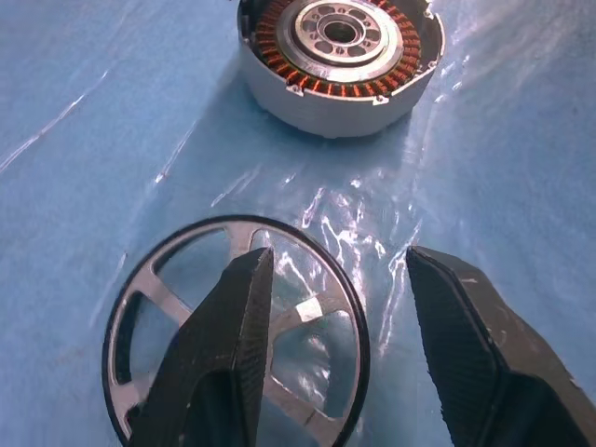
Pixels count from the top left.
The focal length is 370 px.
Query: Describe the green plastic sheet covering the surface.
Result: The sheet isn't green; it's blue, shiny and wrinkled
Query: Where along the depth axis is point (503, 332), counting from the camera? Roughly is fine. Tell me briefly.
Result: It's 6 centimeters away.
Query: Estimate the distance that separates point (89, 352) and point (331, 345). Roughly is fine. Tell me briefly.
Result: About 9 centimeters apart.
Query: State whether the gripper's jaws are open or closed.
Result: Open
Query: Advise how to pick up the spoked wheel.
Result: Grip it gently by a spoke or the rim
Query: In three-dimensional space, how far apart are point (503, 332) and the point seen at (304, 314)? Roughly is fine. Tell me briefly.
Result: About 8 centimeters, straight-line.
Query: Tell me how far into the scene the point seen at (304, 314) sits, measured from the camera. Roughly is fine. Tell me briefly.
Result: It's roughly 13 centimeters from the lens.
